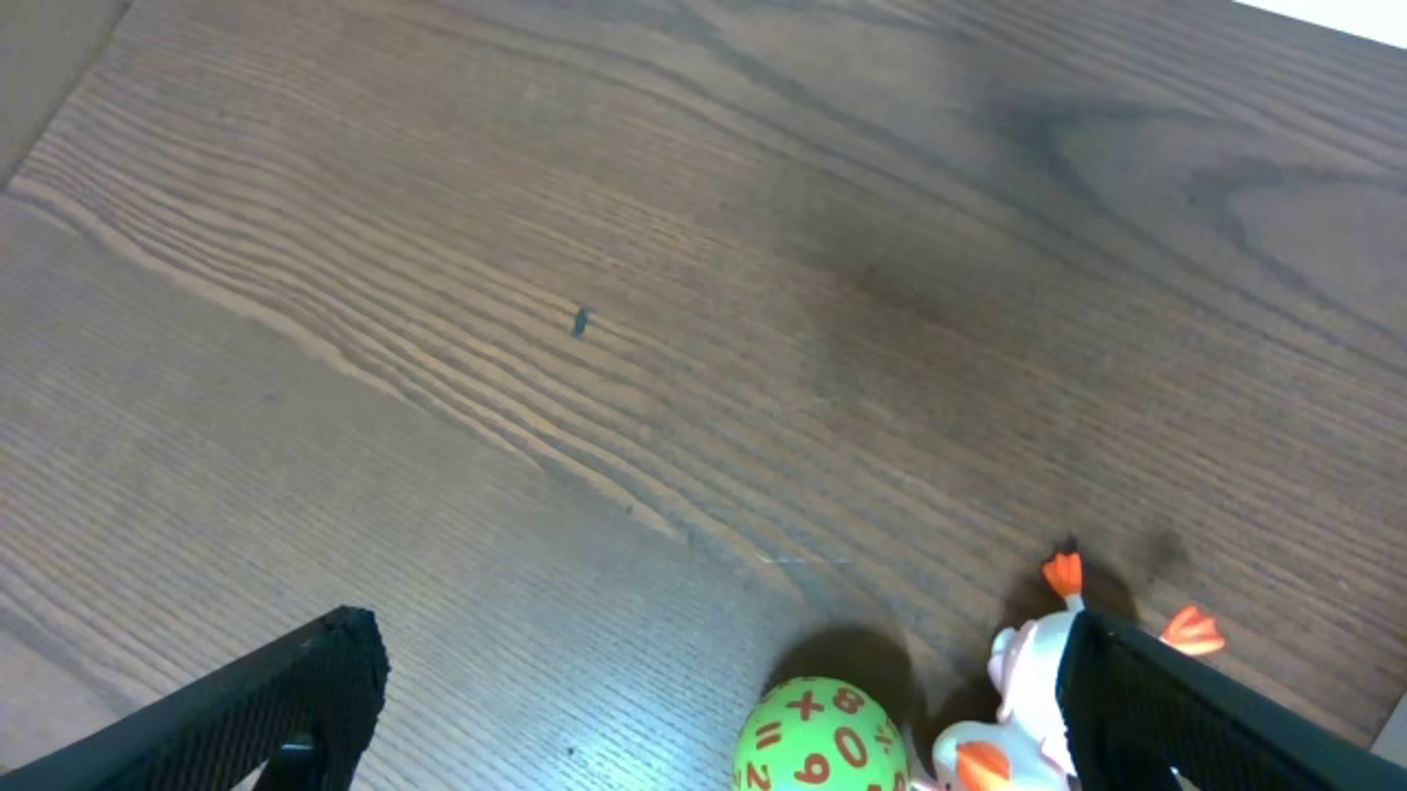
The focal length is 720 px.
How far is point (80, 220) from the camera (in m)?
0.409
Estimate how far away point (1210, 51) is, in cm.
34.4
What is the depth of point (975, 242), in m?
0.340
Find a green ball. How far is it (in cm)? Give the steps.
Pixel: (818, 743)
Edge pixels: (741, 733), (898, 733)
Size in the image = 898 − 741 = 157 px
True size ≈ 5.8 cm
Distance = focal length × true size ÷ size in the image = 720 × 5.8 ÷ 157 = 26.6 cm
